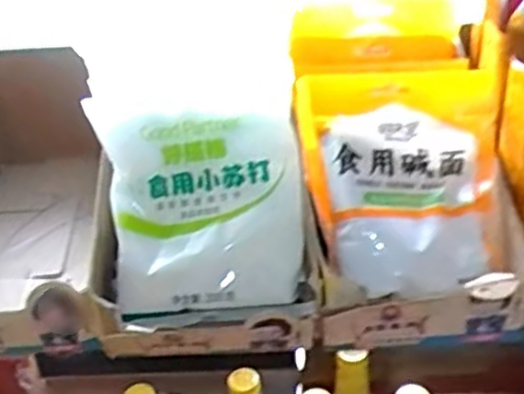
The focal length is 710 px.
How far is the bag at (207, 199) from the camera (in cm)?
48.2
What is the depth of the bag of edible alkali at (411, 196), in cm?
48.6
